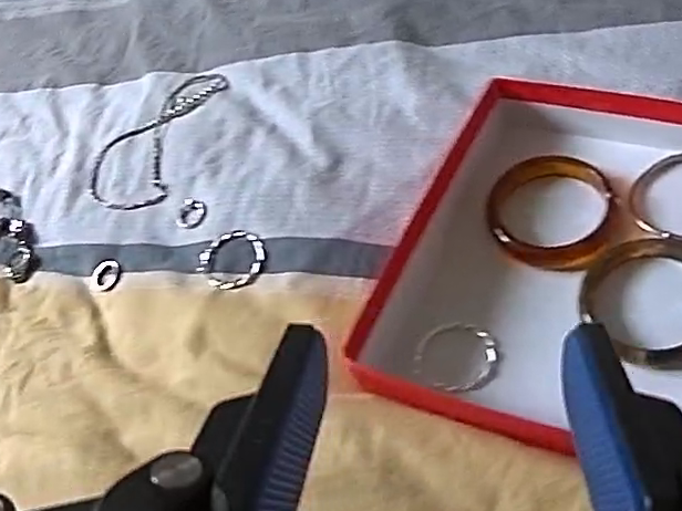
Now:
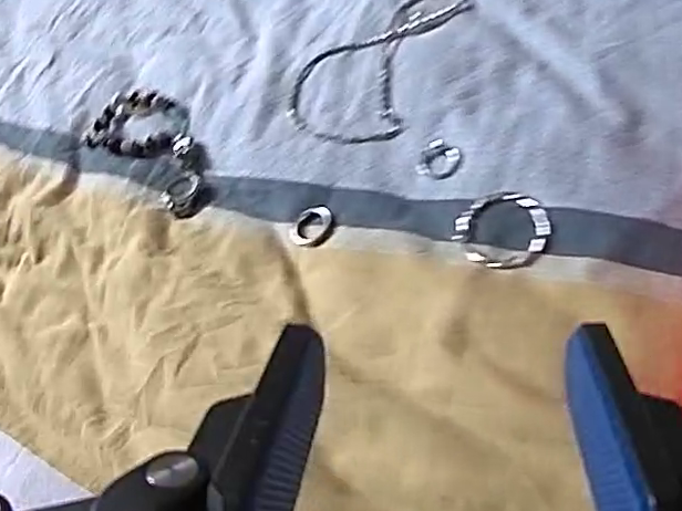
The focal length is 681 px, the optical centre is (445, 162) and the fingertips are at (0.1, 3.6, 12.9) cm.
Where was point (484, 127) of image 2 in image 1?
[222, 184]
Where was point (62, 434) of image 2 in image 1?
out of view
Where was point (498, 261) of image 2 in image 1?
[228, 284]
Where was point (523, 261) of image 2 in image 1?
[245, 281]
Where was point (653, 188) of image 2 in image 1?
[344, 213]
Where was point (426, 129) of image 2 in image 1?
[183, 192]
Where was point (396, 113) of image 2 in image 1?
[163, 181]
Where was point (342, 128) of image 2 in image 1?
[126, 198]
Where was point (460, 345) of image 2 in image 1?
[200, 347]
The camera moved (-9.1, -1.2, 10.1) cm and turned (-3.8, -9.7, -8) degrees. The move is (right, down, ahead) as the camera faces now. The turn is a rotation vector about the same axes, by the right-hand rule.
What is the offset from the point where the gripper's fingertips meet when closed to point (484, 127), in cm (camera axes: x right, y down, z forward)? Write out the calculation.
Same point in image 1: (222, 184)
Lens distortion: too large to triangulate
Depth ≈ 35.3 cm
Right of the camera = (x - centre x) * depth / focal length = (484 - 445) * 35.3 / 681 = 2.0 cm
Down from the camera = (y - centre y) * depth / focal length = (127 - 162) * 35.3 / 681 = -1.8 cm
From the fingertips = (right, down, depth) - fingertips = (2.0, -1.8, 35.3) - (0.1, 3.6, 12.9) = (1.9, -5.4, 22.4) cm
If I closed now, would that point be between the fingertips? no
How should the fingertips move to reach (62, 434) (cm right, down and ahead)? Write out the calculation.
Same point in image 1: out of view, so can't triangulate
Depth ≈ 27.8 cm
Right of the camera ≈ -18.9 cm
Down from the camera ≈ 13.5 cm
From the fingertips = (right, down, depth) - fingertips = (-18.9, 13.5, 27.8) - (0.1, 3.6, 12.9) = (-19.0, 9.9, 14.9) cm
If I closed now, would that point be between the fingertips? no
